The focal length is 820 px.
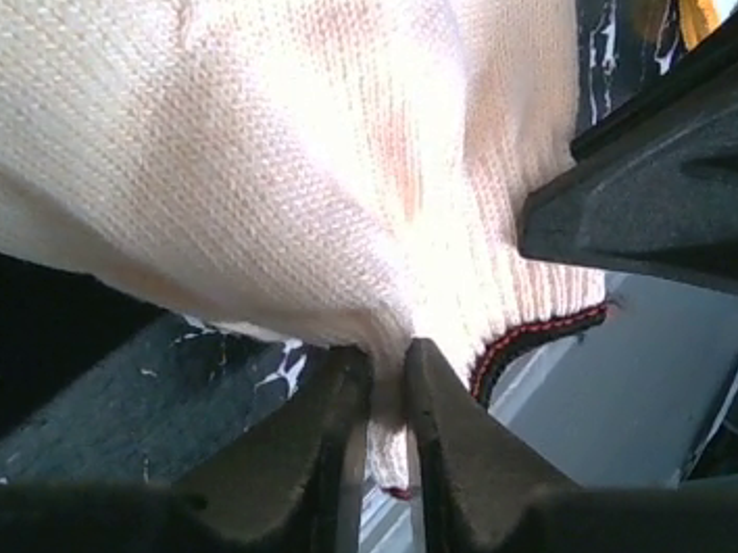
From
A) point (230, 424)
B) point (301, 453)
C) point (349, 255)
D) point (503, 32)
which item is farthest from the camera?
point (230, 424)

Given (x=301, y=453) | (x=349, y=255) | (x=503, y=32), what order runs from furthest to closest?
(x=503, y=32) > (x=349, y=255) > (x=301, y=453)

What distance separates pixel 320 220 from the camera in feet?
0.403

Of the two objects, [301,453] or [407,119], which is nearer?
[301,453]

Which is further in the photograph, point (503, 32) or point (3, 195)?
point (503, 32)

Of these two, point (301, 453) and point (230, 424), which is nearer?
point (301, 453)

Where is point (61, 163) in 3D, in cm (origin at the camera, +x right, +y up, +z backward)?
(-3.9, 1.4, -10.4)

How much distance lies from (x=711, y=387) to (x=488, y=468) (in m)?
0.734

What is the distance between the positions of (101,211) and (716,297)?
0.578 m

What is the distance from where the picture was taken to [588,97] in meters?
0.276

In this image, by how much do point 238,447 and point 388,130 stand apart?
0.063 metres

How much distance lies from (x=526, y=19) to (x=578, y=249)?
0.047m

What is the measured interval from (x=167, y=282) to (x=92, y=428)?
4.0 centimetres

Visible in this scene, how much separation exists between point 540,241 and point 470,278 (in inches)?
0.70

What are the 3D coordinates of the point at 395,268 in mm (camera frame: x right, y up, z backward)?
(4, 1, -135)

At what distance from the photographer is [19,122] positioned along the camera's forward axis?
0.324 feet

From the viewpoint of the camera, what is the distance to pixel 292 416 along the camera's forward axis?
102mm

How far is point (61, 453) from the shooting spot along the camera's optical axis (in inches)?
5.72

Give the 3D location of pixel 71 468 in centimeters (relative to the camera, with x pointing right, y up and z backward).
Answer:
(-5.3, -3.4, -14.9)

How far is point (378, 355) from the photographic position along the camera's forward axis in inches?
5.46

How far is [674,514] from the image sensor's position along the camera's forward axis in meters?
0.033

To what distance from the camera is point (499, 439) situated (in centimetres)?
9.5

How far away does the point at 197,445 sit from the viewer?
176 millimetres
